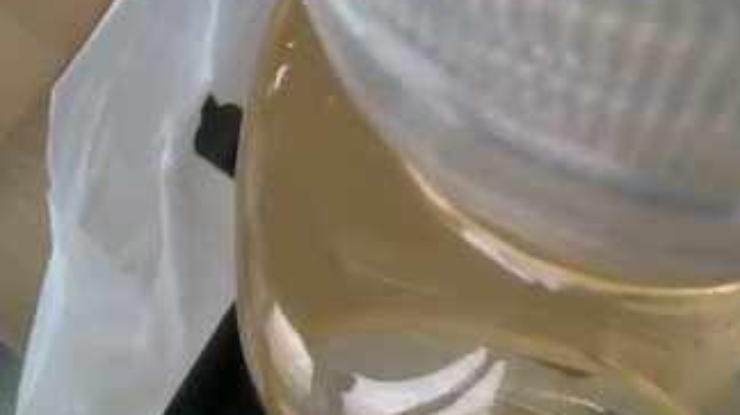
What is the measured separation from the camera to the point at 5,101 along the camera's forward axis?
0.745 meters

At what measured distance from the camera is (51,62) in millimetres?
757

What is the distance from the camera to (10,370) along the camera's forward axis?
167.3 centimetres

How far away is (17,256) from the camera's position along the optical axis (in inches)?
27.88

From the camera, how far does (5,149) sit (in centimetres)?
75.7
